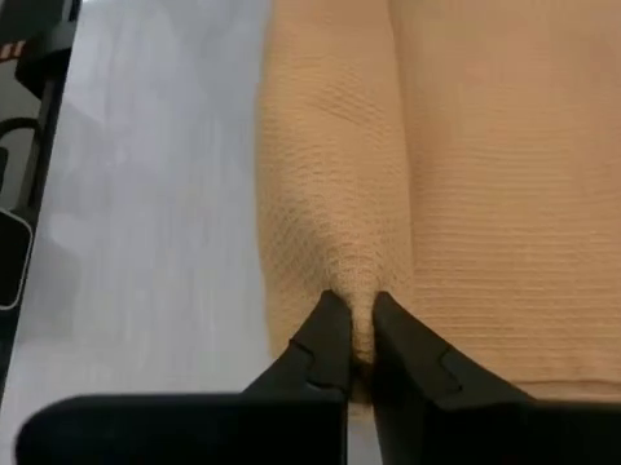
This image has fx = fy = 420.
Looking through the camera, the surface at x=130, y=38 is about 9.8 inches away.
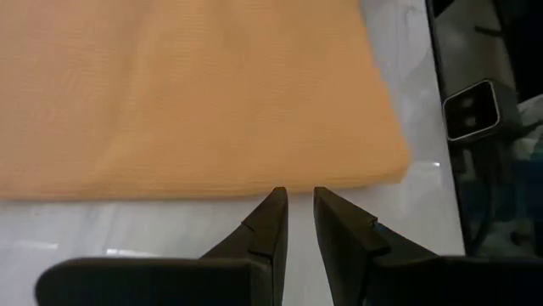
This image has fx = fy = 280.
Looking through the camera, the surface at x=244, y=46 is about 8.2 inches away.
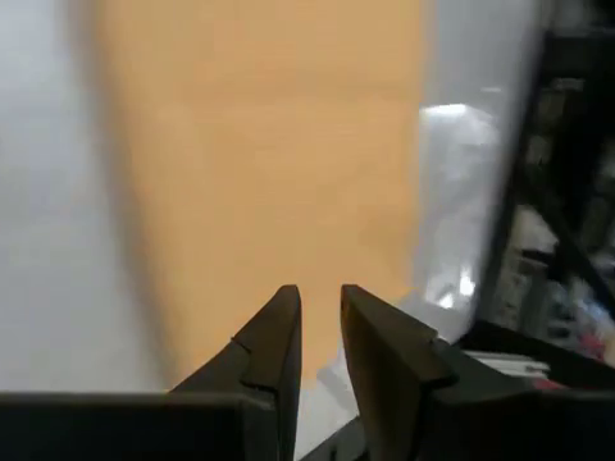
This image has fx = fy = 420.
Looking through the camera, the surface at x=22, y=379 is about 6.0 inches away.
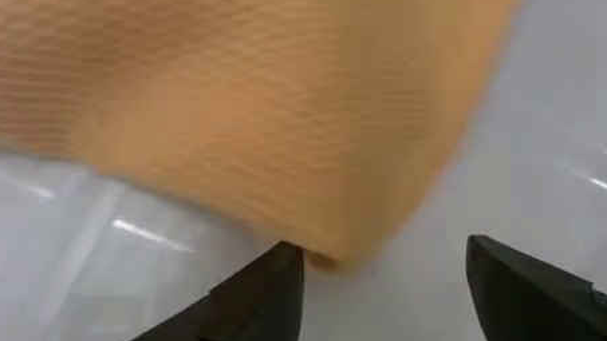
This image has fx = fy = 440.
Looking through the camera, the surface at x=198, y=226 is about 5.2 inches away.
